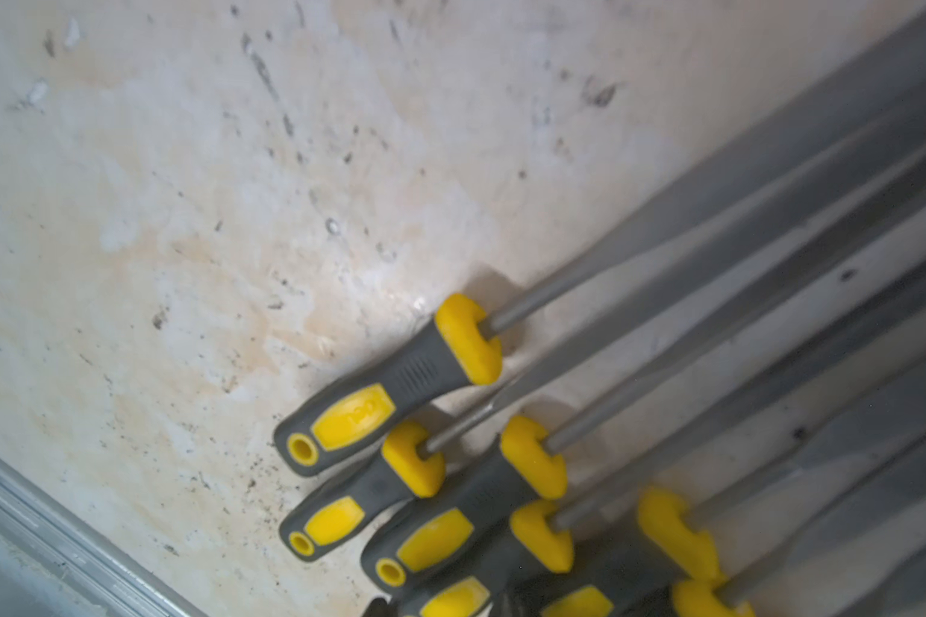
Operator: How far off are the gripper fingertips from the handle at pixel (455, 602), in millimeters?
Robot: 9 mm
